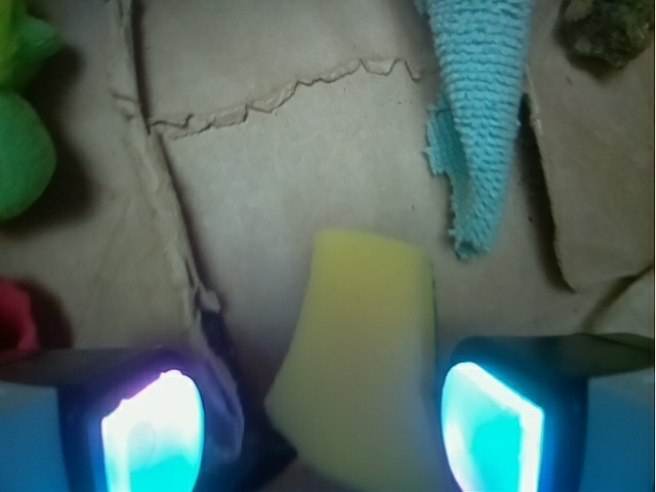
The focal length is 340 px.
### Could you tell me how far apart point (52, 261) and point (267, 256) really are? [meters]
0.062

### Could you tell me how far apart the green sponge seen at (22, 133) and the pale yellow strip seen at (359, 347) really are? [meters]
0.092

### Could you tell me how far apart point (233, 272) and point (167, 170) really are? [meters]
0.034

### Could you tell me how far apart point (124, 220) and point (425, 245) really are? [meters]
0.089

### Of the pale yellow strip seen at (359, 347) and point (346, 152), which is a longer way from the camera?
point (346, 152)

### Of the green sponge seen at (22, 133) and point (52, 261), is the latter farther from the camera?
yes

